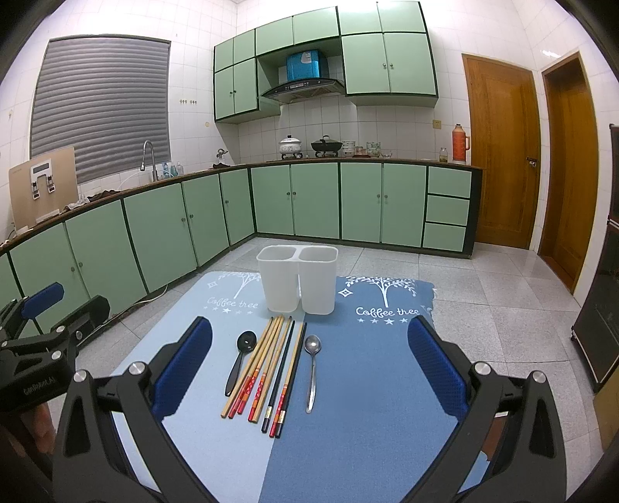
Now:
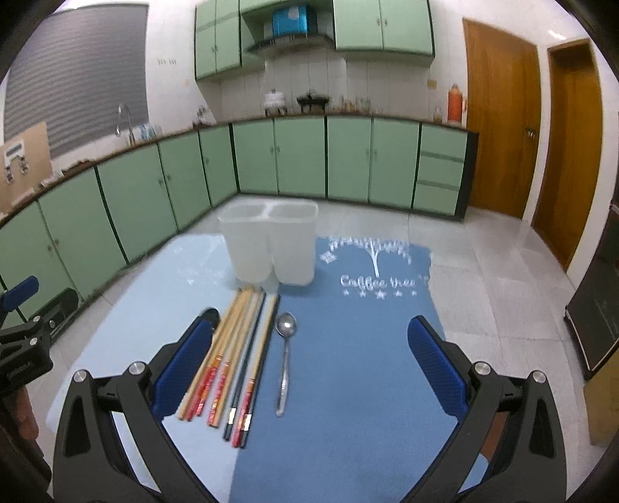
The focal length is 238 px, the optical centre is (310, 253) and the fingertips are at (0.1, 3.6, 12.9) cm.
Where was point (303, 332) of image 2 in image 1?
[326, 350]
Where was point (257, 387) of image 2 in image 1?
[289, 391]
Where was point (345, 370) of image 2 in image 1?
[361, 378]
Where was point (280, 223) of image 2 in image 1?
[308, 263]
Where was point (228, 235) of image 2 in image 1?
[264, 273]
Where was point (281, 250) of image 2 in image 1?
[308, 285]
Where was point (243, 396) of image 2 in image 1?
[278, 398]
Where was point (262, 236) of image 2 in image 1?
[293, 274]
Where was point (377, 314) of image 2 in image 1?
[386, 336]
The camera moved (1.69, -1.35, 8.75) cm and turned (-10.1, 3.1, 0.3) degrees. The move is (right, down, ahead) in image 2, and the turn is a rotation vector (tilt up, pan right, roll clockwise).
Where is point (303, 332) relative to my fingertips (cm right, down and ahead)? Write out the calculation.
In image 1: (326, 350)
Lens distortion: too large to triangulate
Estimated depth ~ 31.6 cm
Right of the camera ~ -1.0 cm
Down from the camera ~ 11.0 cm
Offset = (right, down, depth) - fingertips = (-1.0, 11.0, 31.6) - (0.1, 3.6, 12.9) = (-1.1, 7.4, 18.7) cm
Between the fingers? no
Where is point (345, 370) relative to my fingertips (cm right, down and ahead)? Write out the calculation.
In image 1: (361, 378)
Lens distortion: too large to triangulate
Estimated depth ~ 26.3 cm
Right of the camera ~ 4.3 cm
Down from the camera ~ 14.3 cm
Offset = (right, down, depth) - fingertips = (4.3, 14.3, 26.3) - (0.1, 3.6, 12.9) = (4.2, 10.7, 13.4) cm
Between the fingers? no
